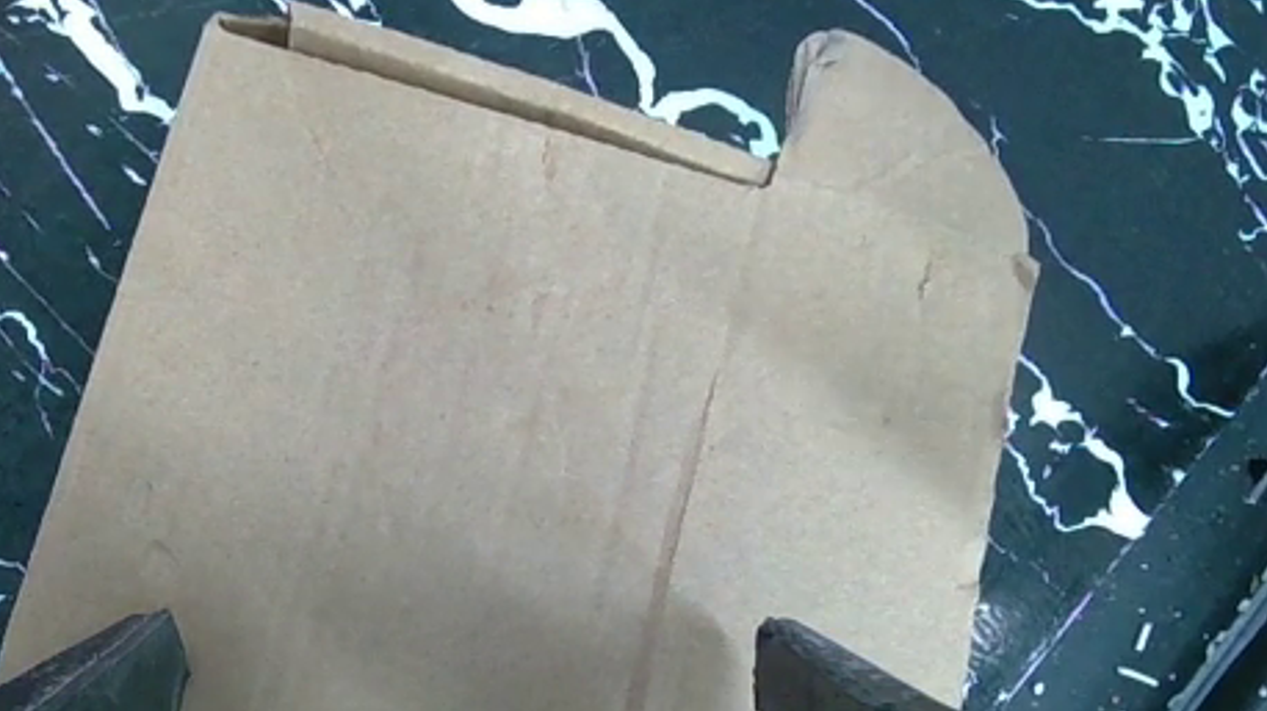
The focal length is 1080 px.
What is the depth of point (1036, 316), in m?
0.242
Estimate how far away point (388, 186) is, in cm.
16.2
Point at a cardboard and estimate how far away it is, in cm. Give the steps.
Position in the image: (504, 391)
Endpoints: (29, 576), (969, 615)
Apparent size = √((969 - 29)² + (615 - 576)²) = 941 px
Physical size ≈ 13.8 cm
Depth = focal length × physical size / apparent size = 1080 × 13.8 / 941 = 15.8 cm
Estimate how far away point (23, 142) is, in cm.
20.9
